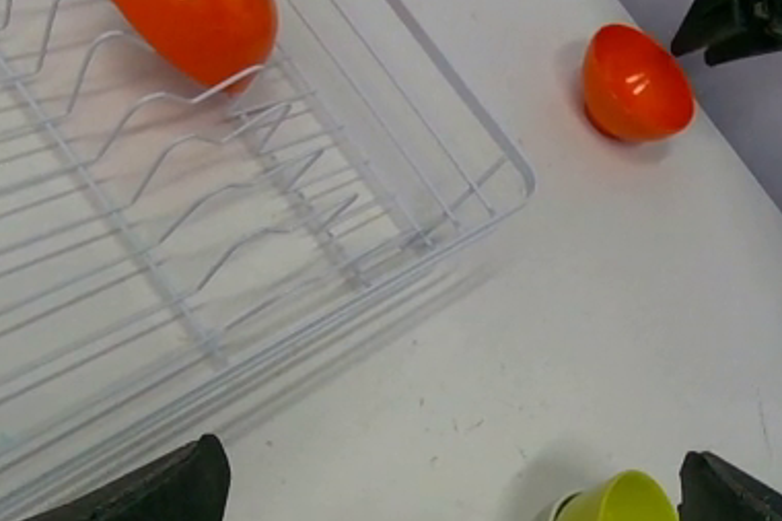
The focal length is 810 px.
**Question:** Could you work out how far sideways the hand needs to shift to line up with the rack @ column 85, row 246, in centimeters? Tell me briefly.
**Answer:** Estimate: 21.6 centimetres to the left.

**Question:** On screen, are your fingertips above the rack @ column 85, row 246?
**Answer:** No.

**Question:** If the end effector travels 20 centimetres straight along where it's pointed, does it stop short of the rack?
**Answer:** Yes.

